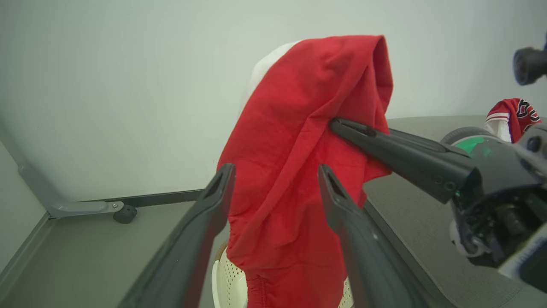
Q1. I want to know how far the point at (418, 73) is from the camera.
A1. Its depth is about 69.8 centimeters.

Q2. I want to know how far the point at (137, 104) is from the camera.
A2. Its depth is about 55.8 centimeters.

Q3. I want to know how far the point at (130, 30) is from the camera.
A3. Its depth is about 46.3 centimeters.

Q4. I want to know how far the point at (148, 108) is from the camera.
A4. Its depth is about 57.3 centimeters.

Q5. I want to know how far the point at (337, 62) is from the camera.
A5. Its depth is about 13.0 centimeters.

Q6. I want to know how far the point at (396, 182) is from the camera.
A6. Its depth is about 57.8 centimeters.

